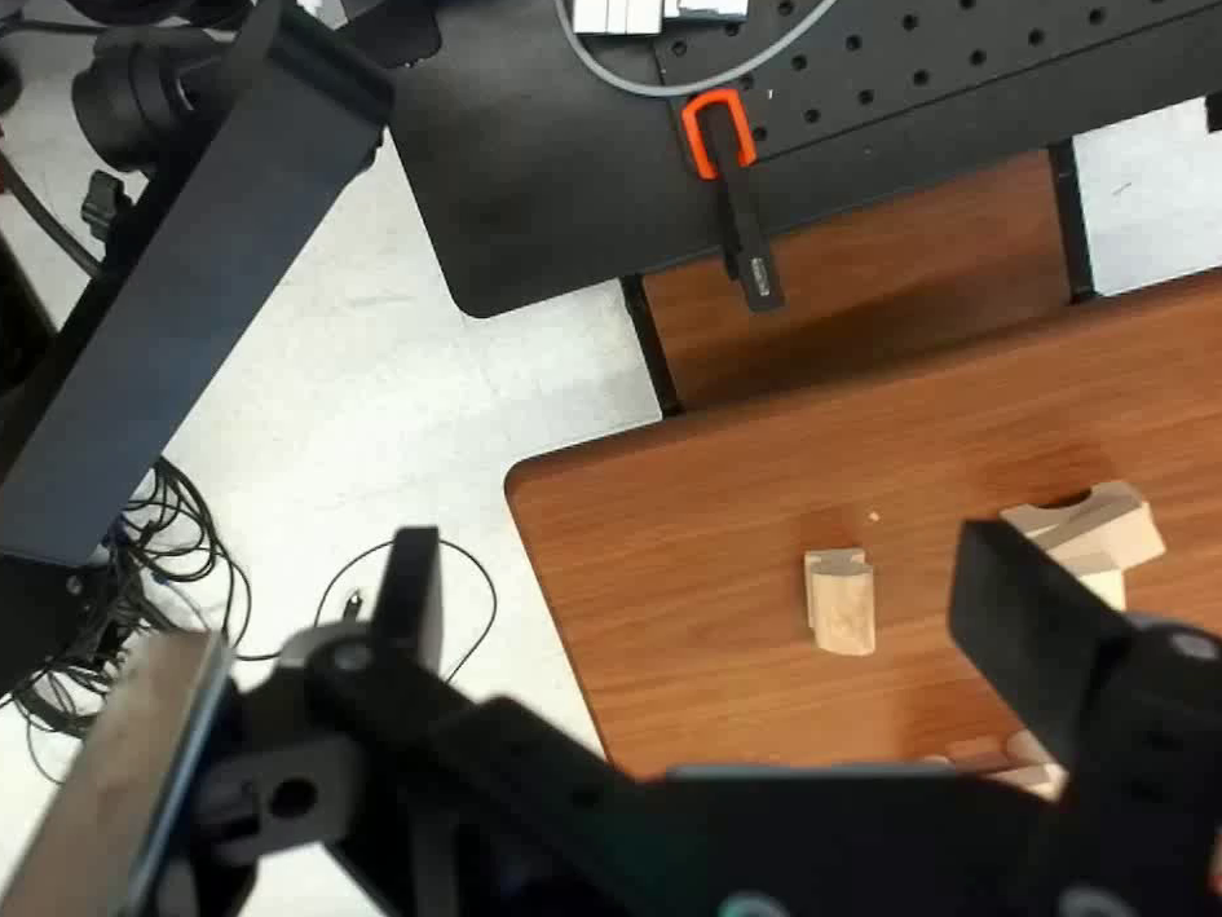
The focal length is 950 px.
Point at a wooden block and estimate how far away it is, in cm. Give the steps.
Position in the image: (837, 569)
Edge pixels: (837, 550), (843, 654)
Apparent size = √((843 − 837)² + (654 − 550)²) = 104 px
Physical size ≈ 5.7 cm
Distance = focal length × physical size / apparent size = 950 × 5.7 / 104 = 52.1 cm
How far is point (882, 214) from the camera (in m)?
1.168
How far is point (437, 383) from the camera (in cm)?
142.3
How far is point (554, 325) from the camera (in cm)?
135.4
